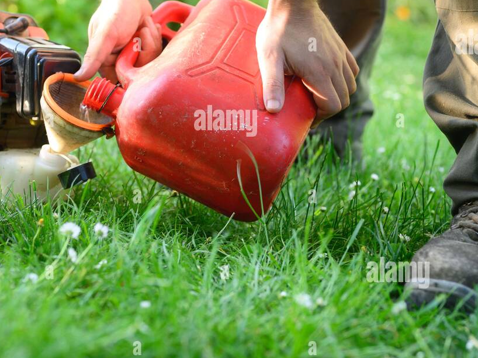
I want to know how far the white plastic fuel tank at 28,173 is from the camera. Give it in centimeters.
It's roughly 141.3 cm from the lens.

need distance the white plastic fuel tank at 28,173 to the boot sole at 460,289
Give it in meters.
It's about 0.571 m.

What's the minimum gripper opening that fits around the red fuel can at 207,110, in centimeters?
23.2 cm or so.

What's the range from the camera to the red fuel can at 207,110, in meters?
Roughly 1.279 m.

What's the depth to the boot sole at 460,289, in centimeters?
It's roughly 122.5 cm from the lens.

